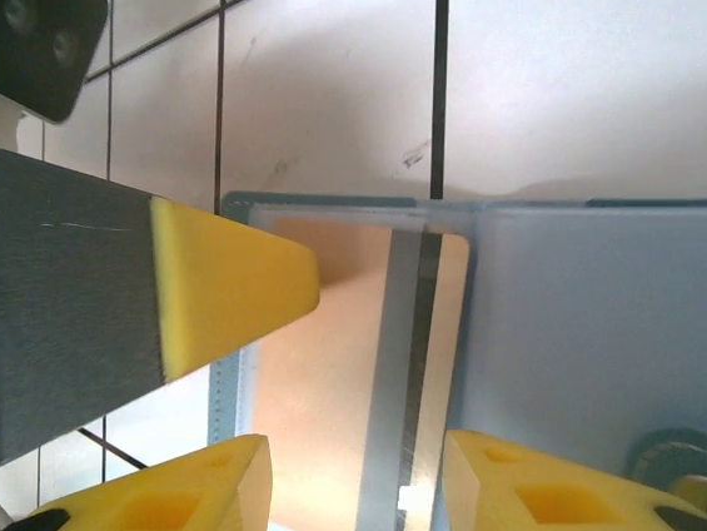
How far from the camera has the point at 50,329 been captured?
3.47 inches

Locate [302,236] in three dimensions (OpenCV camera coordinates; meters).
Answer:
(-0.015, -0.009, 0.148)

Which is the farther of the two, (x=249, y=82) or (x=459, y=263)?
(x=249, y=82)

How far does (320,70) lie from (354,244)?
6.3 cm

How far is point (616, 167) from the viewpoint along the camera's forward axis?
4.11 inches

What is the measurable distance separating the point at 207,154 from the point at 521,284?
0.457ft

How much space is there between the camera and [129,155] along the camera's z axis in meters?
0.245

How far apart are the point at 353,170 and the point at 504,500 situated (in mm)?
107

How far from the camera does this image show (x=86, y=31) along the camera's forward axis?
147 millimetres

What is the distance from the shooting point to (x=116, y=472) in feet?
0.821

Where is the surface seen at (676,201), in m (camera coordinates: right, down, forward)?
(0.063, -0.013, 0.097)

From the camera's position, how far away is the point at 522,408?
0.116 m

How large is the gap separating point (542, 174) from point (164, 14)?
194 mm

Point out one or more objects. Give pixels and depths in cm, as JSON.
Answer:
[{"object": "open card holder", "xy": [597, 321], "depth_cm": 10.6}]

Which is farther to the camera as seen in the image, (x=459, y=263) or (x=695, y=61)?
(x=459, y=263)

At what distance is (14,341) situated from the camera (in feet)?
0.287

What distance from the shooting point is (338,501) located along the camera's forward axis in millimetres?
139

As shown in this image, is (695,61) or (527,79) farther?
(527,79)
